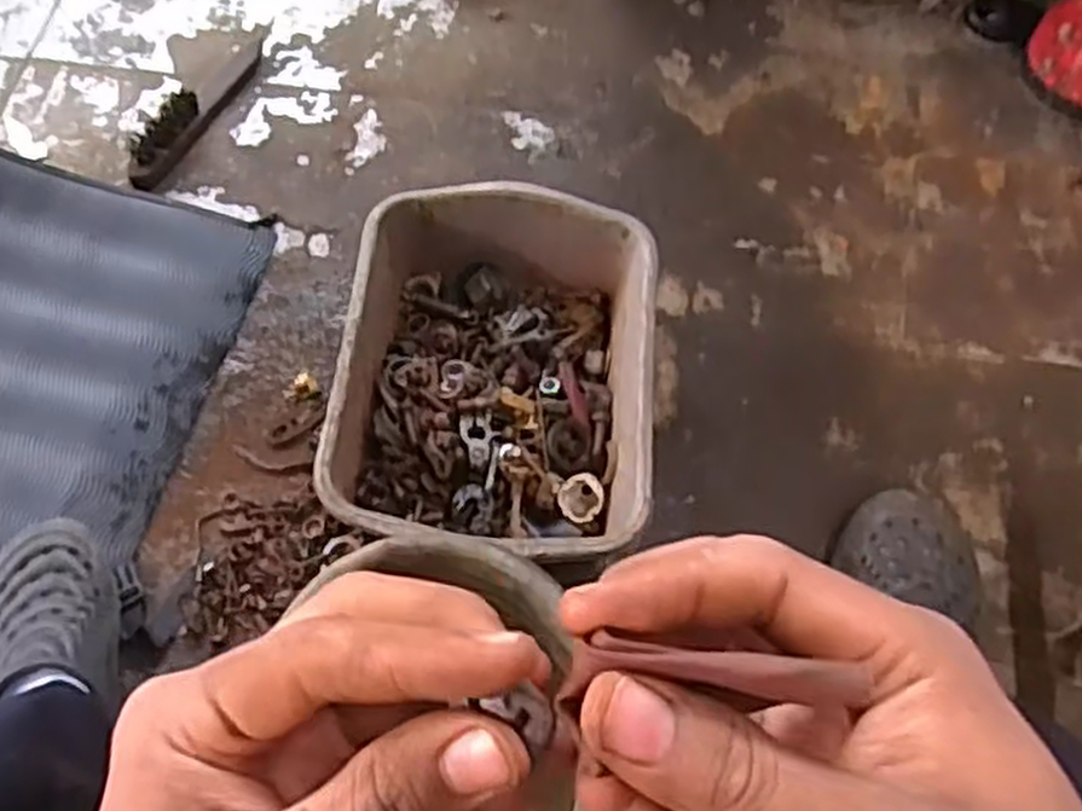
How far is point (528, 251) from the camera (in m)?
0.799
